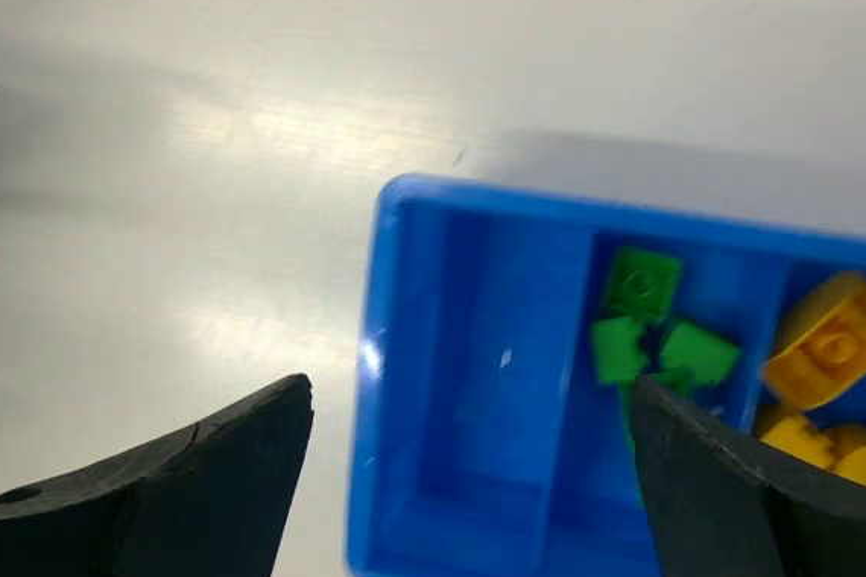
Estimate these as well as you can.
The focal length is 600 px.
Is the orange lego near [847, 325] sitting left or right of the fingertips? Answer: right
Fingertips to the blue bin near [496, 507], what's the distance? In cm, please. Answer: 22.6 centimeters
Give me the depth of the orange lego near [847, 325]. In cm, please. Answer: 26.8 centimeters
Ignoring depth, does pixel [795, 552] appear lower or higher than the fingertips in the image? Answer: lower
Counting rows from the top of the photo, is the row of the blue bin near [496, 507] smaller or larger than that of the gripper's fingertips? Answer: larger
